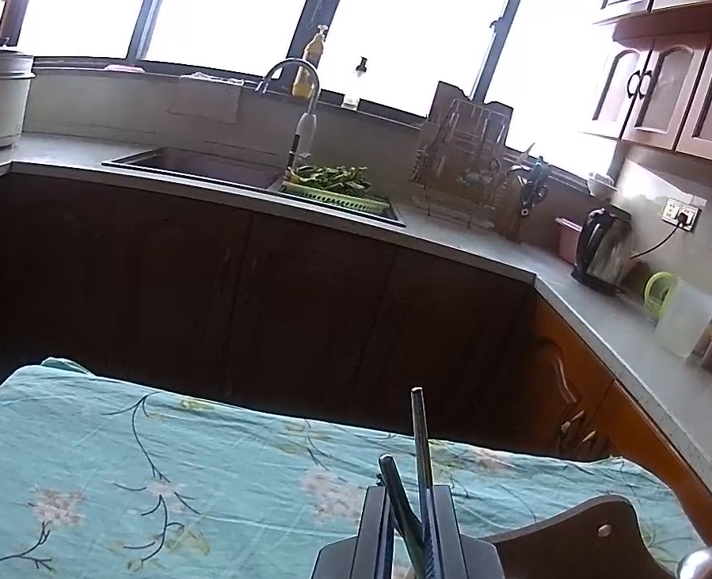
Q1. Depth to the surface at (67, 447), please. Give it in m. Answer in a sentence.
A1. Its depth is about 0.34 m.

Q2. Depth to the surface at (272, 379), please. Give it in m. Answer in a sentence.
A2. Its depth is about 1.32 m.

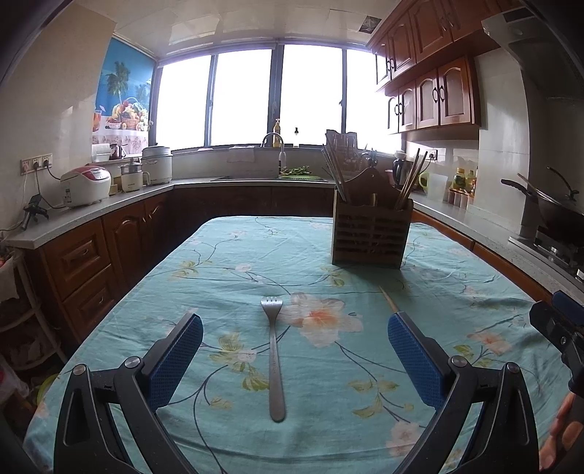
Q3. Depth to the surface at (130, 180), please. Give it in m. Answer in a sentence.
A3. Its depth is about 1.21 m.

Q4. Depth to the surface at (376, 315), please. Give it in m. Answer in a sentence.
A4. Its depth is about 0.27 m.

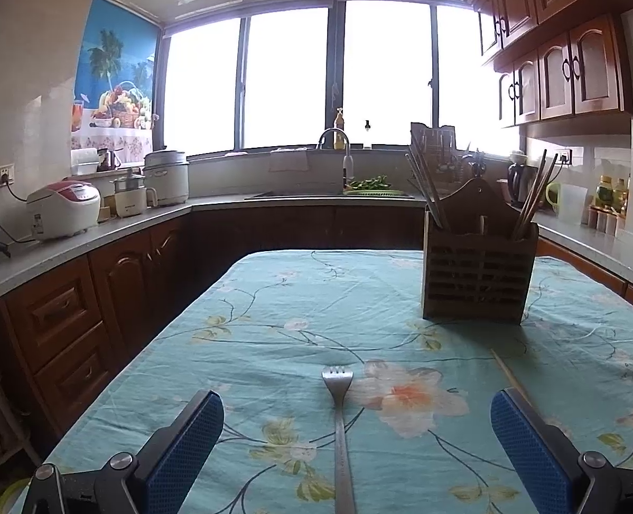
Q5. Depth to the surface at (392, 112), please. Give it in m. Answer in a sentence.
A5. Its depth is about 1.93 m.

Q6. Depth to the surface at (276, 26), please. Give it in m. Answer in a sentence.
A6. Its depth is about 1.98 m.

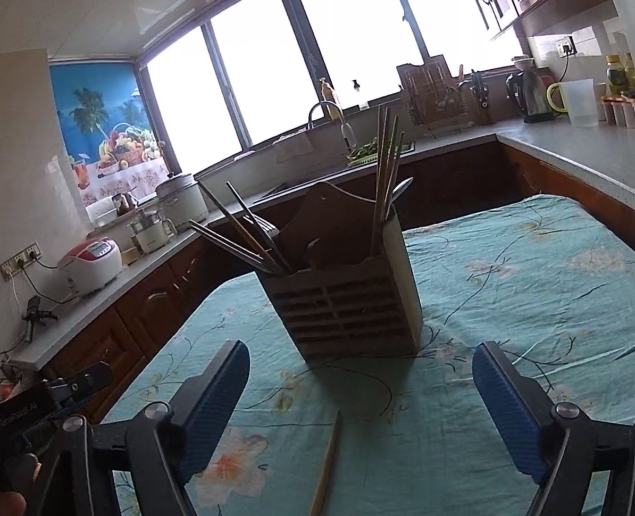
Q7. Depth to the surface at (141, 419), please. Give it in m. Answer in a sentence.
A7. Its depth is about 0.07 m.

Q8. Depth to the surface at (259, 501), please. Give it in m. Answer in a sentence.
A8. Its depth is about 0.20 m.

